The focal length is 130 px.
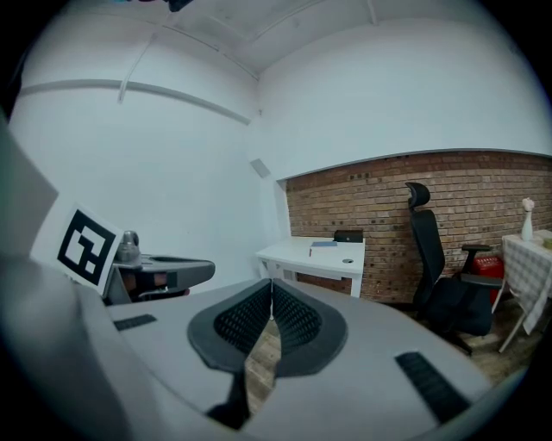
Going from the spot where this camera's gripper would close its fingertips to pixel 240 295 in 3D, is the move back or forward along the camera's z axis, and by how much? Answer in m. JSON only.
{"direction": "back", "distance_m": 0.033}

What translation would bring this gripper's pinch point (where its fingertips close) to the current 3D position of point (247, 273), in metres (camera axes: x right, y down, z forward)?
(-0.268, 0.511, 1.104)

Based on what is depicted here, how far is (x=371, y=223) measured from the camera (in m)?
1.000

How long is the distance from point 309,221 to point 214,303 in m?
1.380

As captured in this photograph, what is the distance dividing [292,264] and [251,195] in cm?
81.6

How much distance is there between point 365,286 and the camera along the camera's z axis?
105.3 centimetres

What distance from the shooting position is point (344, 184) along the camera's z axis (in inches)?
43.96

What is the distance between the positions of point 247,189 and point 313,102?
109.4 cm

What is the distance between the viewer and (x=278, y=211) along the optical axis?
4.598 feet

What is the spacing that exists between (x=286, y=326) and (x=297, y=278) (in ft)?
5.313

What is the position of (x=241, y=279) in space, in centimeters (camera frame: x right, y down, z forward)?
(-31.6, 60.5, 115.6)

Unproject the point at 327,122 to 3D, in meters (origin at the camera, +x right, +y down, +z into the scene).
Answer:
(0.467, -0.838, 0.977)

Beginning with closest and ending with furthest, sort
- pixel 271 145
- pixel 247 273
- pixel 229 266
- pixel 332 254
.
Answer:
pixel 332 254, pixel 229 266, pixel 247 273, pixel 271 145

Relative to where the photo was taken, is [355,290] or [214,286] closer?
[355,290]

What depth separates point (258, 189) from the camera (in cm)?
141.8

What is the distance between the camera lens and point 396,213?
859 mm

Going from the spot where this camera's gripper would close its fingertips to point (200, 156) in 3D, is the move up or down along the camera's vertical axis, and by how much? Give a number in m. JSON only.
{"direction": "up", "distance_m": 0.542}

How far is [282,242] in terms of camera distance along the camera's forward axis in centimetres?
132.5

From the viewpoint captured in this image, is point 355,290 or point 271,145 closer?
point 355,290

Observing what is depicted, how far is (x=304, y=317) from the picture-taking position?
2.56 inches

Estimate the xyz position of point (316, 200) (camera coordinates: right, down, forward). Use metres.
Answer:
(0.432, -0.165, 1.305)

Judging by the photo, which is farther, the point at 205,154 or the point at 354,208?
the point at 354,208

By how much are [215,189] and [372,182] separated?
1.345 m

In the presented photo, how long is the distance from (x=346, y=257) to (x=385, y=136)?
960 millimetres

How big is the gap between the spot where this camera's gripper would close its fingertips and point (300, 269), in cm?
83.3

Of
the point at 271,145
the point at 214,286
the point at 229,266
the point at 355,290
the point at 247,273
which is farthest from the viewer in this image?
the point at 271,145

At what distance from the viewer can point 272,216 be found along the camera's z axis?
4.597ft
